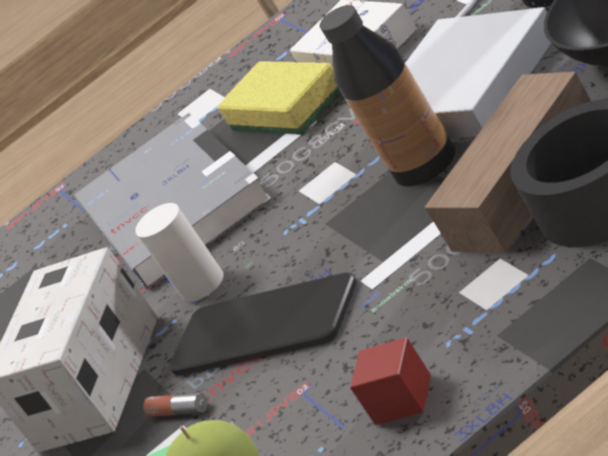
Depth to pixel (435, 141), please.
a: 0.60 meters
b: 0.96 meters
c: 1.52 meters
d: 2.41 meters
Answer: c
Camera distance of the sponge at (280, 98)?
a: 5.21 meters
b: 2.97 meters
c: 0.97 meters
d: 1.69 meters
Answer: d
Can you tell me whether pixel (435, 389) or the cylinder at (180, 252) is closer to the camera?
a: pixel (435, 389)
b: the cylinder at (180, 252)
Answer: a
